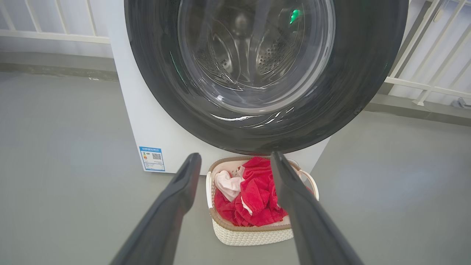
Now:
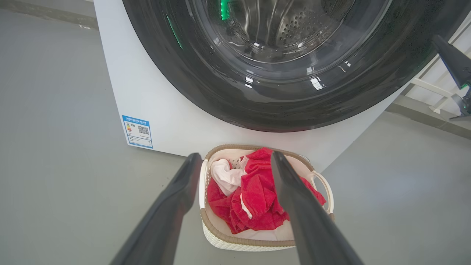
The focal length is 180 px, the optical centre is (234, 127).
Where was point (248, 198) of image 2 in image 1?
[247, 198]
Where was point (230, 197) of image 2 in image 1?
[233, 202]
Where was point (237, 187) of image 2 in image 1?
[238, 193]
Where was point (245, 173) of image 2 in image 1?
[243, 180]
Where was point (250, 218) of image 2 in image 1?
[251, 214]
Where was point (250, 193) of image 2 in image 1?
[248, 194]
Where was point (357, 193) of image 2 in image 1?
[349, 187]
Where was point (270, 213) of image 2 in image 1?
[268, 209]
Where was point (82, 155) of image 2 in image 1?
[108, 184]
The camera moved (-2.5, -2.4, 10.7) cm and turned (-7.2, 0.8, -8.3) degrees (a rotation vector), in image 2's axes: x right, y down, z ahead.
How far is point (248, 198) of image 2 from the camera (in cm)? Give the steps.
In image 1: (247, 198)
Lens distortion: small
Without the rotation = (247, 198) rotated by (7.2, -0.8, 8.3) degrees = (236, 174)
Parallax in y = 174 − 198 = -24 px
Pixels from centre = 174 − 127 = 47 px
Depth = (focal length × move down − pixels from centre × move ahead) / parallax = (180 × (-2.4) − 47 × 10.7) / (-24) = (-432 − 502.9) / (-24) = -934.9 / (-24) = 39.0 cm
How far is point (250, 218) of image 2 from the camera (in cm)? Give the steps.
In image 1: (251, 214)
Lens distortion: small
Without the rotation = (251, 214) rotated by (7.2, -0.8, 8.3) degrees = (237, 189)
Parallax in y = 189 − 218 = -29 px
Pixels from centre = 189 − 127 = 62 px
Depth = (focal length × move down − pixels from centre × move ahead) / parallax = (180 × (-2.4) − 62 × 10.7) / (-29) = (-432 − 663.4) / (-29) = -1095.4 / (-29) = 37.8 cm
